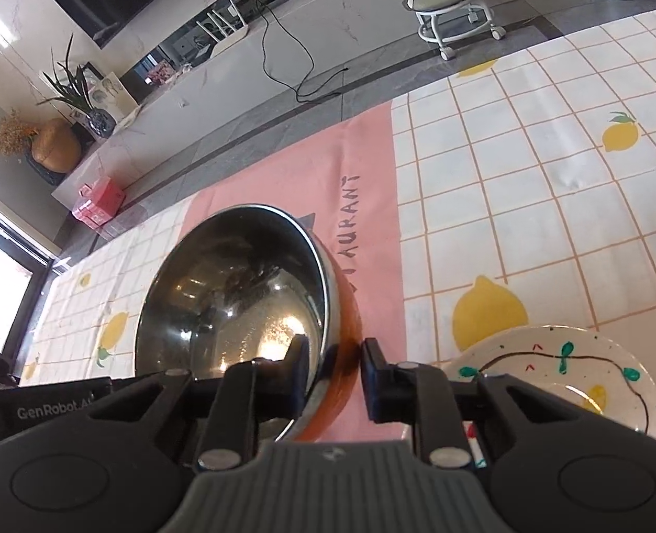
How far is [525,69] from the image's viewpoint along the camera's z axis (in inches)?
12.59

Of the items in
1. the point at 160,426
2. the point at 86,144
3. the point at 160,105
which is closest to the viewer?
the point at 160,426

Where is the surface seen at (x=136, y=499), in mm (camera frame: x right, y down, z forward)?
(-28, 34, 45)

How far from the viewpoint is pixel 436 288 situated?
0.26 meters

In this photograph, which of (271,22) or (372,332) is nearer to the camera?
(372,332)

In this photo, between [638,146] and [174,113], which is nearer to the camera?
[638,146]

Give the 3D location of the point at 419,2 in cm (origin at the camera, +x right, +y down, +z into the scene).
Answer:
(28.7, -83.5, 102.0)

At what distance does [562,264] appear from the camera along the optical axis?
0.704ft

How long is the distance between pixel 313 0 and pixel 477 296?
4.661 ft

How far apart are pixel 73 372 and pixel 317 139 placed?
0.47 metres

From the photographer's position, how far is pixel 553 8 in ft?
3.24

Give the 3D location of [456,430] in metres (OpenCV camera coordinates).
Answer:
(0.023, 0.030, 0.065)

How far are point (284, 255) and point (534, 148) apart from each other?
0.22 meters

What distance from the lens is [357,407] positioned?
0.24 meters

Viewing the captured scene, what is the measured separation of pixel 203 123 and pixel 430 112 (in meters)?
1.60

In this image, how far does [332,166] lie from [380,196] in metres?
0.08

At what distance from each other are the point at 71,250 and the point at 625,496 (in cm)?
267.4

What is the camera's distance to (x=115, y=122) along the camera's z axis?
1.81 metres

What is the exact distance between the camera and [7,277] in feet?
7.53

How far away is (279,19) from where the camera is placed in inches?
50.86

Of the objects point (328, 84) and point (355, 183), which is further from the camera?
point (328, 84)

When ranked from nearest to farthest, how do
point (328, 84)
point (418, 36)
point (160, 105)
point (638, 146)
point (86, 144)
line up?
point (638, 146) < point (418, 36) < point (328, 84) < point (160, 105) < point (86, 144)

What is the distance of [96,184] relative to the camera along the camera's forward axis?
1.90m
